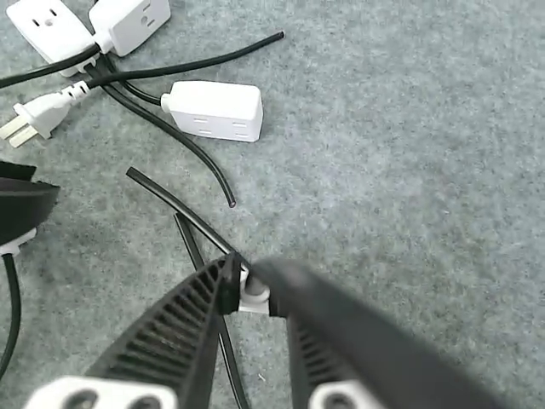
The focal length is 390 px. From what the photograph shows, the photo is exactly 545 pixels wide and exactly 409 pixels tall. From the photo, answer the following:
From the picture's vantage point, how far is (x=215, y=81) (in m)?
0.252

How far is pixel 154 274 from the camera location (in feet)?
0.677

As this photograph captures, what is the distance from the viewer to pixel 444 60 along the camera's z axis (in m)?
0.263

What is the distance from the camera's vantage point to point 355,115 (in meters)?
0.242

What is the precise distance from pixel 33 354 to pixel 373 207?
0.633ft

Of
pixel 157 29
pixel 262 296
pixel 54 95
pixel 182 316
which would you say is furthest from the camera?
pixel 157 29

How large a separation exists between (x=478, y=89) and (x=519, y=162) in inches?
2.17

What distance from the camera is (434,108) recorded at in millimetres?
246

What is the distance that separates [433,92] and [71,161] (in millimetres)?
230

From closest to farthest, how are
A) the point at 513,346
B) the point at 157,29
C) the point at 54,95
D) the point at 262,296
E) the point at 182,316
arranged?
1. the point at 182,316
2. the point at 262,296
3. the point at 513,346
4. the point at 54,95
5. the point at 157,29

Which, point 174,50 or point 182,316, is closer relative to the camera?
point 182,316

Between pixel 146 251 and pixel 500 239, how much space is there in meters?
0.195

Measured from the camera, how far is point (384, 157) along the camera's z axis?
231mm

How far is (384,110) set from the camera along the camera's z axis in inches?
9.62

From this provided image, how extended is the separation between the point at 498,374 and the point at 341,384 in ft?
0.521

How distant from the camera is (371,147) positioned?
9.19 inches

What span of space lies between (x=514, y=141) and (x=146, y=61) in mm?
239

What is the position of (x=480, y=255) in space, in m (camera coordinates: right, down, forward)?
(0.115, 0.029, 0.212)

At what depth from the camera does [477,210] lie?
0.221 meters

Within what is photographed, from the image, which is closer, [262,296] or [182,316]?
[182,316]

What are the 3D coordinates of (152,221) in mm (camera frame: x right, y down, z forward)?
(-66, 11, 217)

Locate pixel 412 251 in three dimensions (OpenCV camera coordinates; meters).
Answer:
(0.078, 0.028, 0.212)
